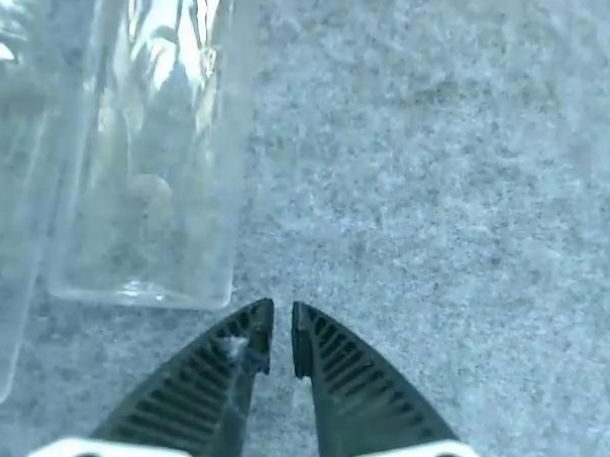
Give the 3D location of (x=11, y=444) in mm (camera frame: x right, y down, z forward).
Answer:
(-80, 59, 124)

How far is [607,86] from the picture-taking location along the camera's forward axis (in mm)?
149

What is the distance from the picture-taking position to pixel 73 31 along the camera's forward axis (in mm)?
139

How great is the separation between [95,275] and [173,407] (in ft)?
0.20

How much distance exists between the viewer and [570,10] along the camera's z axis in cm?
15.1

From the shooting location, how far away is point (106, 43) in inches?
5.48

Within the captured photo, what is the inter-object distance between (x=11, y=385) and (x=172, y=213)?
0.208 feet

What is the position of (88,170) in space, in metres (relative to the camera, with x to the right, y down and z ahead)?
(-0.063, -0.017, 0.134)

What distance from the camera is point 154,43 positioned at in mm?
140

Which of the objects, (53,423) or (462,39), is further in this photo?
(462,39)

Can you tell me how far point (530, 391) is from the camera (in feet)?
0.45

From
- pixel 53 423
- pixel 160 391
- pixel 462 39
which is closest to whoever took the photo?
pixel 160 391

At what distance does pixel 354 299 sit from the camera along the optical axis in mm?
135

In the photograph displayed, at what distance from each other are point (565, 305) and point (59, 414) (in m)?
0.15

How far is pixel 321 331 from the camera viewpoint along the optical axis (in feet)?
0.36

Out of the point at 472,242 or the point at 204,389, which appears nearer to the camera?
the point at 204,389

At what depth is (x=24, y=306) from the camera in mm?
129

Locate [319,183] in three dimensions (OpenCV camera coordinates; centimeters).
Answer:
(0.4, -1.4, 13.9)

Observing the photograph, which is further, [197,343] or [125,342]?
[125,342]

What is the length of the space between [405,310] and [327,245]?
0.03 m

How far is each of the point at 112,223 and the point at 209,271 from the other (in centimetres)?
3.1

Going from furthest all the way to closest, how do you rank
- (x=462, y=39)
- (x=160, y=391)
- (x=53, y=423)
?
(x=462, y=39), (x=53, y=423), (x=160, y=391)

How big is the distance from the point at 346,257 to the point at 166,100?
0.237 ft
